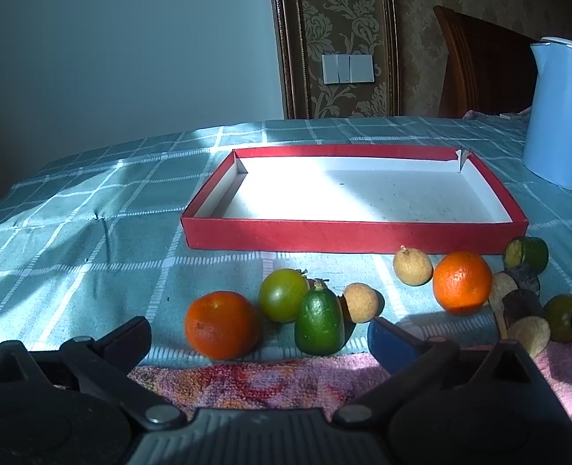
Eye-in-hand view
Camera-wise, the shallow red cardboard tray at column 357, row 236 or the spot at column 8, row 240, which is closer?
the shallow red cardboard tray at column 357, row 236
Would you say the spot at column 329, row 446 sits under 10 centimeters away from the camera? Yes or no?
yes
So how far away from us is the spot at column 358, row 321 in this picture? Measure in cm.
~20.3 centimeters
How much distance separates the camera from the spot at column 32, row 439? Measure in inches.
~1.5 inches
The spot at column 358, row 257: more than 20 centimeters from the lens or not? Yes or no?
yes
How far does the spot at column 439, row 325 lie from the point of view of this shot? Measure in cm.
~19.6 centimeters
